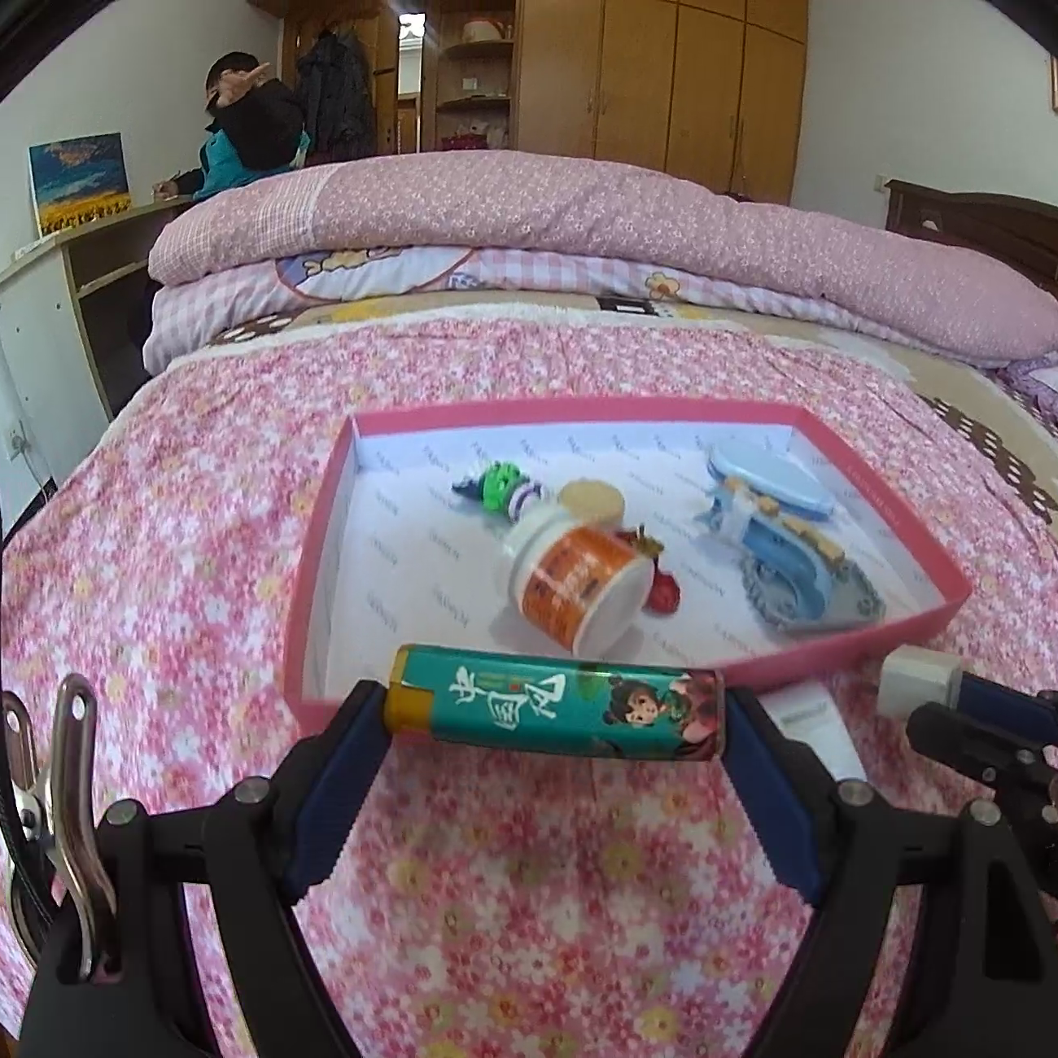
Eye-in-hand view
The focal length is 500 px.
Does the teal lighter at [555, 706] have a width larger than 4 cm?
No

So how far away from us is the orange-labelled pill bottle at [579, 589] in this picture? Give it in centimetres. A rough figure will do.
15 cm

Straight-line distance, the orange-labelled pill bottle at [579, 589] to the blue case at [775, 481]? Give it in centimetres. A rough figure will do.
16 cm

Estimate how far the pink floral bedspread at [488, 911] lies from the blue toy at [781, 561] in the physical scene. Give it in centimetres. A rough figure will do.
18 cm

Which is farther away in this picture, the pink floral bedspread at [488, 911] or the folded pink quilt at [612, 219]?
The folded pink quilt

which of the blue toy at [781, 561] and the teal lighter at [555, 706] does the camera see from farther away
The blue toy

